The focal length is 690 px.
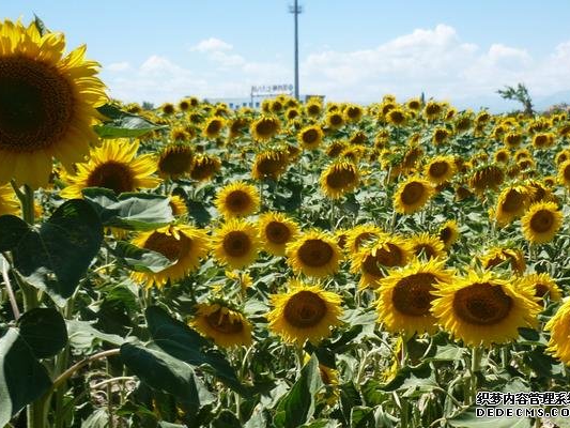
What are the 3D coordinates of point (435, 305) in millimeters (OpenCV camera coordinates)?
(536, 325, 2464)

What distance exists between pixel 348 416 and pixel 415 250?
1.29 meters

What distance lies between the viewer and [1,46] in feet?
4.87

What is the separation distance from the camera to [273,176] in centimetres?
598

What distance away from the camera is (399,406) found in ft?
7.82

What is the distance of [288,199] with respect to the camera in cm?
579

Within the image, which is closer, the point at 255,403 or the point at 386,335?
the point at 255,403

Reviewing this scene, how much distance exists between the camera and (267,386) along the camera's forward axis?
2585mm

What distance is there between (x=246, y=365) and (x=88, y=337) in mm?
1439

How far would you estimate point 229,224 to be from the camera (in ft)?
12.6

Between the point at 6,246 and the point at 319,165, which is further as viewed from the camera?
the point at 319,165

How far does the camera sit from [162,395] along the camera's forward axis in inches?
86.8

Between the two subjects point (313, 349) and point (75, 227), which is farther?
point (313, 349)

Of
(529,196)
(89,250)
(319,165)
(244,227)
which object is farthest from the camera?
(319,165)

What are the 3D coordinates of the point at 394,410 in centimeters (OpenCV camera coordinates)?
(49, 87, 308)

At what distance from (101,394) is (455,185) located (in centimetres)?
390

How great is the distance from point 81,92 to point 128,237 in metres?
1.30

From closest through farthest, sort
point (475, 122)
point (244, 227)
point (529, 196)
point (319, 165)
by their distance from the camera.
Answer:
point (244, 227) < point (529, 196) < point (319, 165) < point (475, 122)

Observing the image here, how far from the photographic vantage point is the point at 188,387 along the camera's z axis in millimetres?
1455

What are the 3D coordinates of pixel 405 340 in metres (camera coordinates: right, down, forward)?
(0.47, 0.50, 2.71)

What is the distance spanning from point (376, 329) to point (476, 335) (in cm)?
83

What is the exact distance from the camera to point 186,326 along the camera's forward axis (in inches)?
67.5

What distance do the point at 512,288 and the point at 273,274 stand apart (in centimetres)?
156
